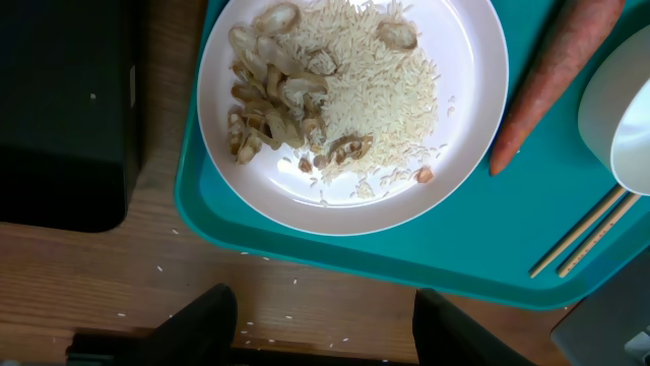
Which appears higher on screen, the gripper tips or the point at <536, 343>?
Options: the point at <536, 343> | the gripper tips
the gripper tips

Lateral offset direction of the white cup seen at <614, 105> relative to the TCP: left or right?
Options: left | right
right

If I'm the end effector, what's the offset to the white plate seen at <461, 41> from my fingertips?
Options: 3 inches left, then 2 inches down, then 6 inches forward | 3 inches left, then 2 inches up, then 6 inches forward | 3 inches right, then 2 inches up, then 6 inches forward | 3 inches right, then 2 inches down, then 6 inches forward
3 inches right, then 2 inches up, then 6 inches forward

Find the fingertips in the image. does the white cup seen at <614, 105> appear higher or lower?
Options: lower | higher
higher

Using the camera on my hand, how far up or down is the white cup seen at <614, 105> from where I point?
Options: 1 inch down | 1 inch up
1 inch up

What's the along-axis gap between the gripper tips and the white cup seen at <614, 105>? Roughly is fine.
5 inches

